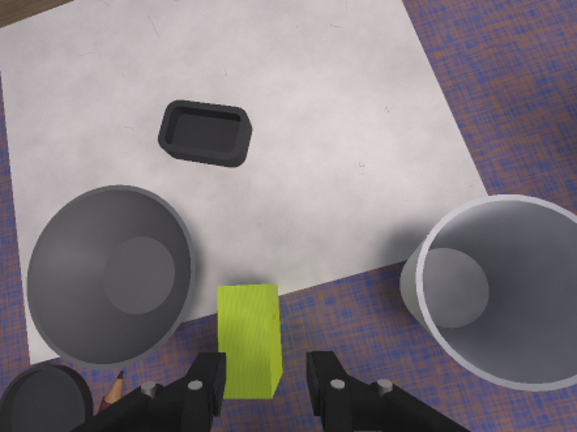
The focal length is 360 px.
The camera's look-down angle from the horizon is 78 deg.
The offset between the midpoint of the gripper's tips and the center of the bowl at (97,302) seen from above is 0.128 m.
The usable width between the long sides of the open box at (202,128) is 0.034 m.
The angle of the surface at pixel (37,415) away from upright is 90 deg.
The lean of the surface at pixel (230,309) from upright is 90 deg.
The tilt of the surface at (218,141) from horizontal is 0 deg.
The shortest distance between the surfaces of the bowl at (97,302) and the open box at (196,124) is 0.049 m.
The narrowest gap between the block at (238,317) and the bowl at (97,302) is 0.018 m.
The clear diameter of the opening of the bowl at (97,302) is 0.119 m.
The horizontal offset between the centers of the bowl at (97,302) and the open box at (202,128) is 0.129 m.
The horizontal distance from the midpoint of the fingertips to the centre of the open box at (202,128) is 0.171 m.
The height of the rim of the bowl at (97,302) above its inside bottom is 0.043 m.
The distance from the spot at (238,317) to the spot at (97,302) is 0.134 m.
